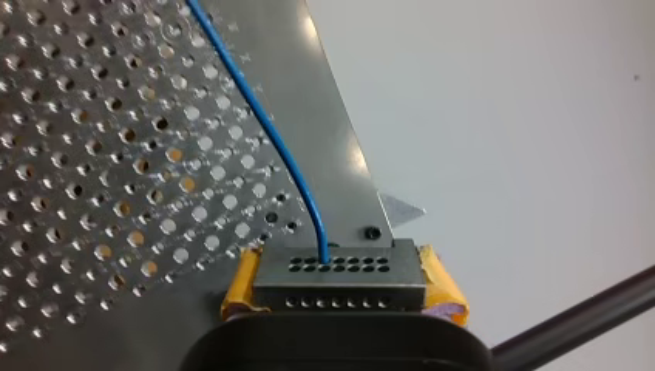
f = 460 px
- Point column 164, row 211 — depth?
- 0.285 metres
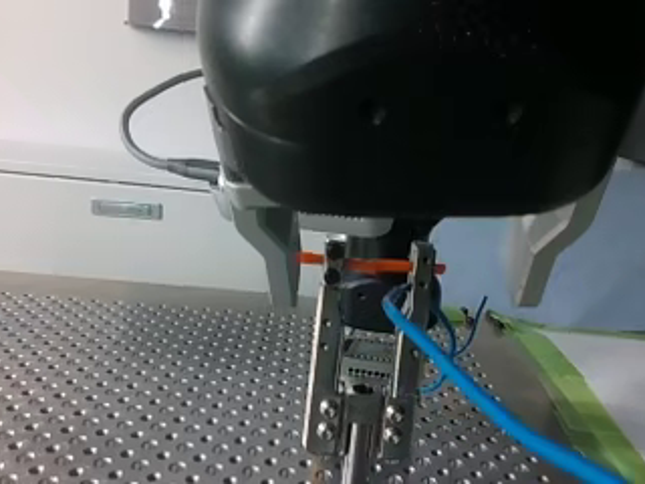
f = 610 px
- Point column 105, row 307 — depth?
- 0.570 metres
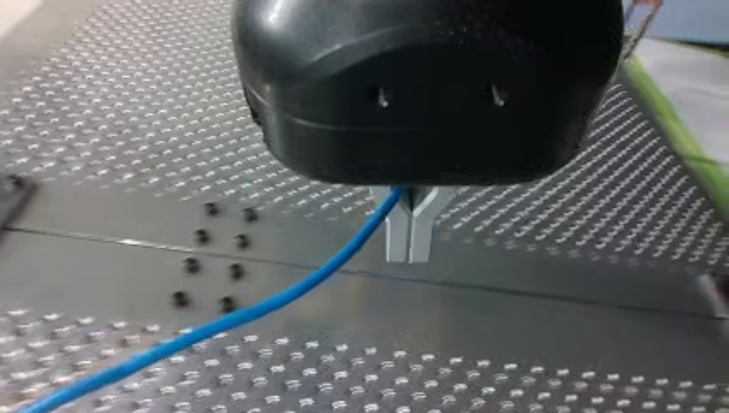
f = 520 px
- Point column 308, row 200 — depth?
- 0.448 metres
